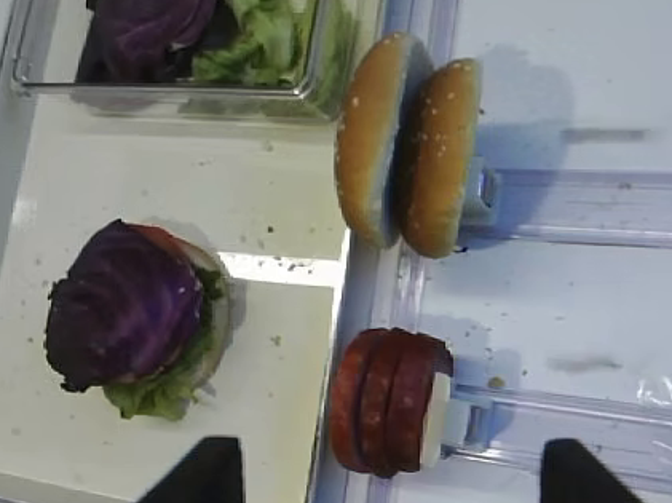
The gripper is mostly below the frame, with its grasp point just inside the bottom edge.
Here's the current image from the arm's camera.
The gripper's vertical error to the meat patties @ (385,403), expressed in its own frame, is 4 in down.
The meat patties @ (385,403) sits 8 in from the gripper's fingertips.
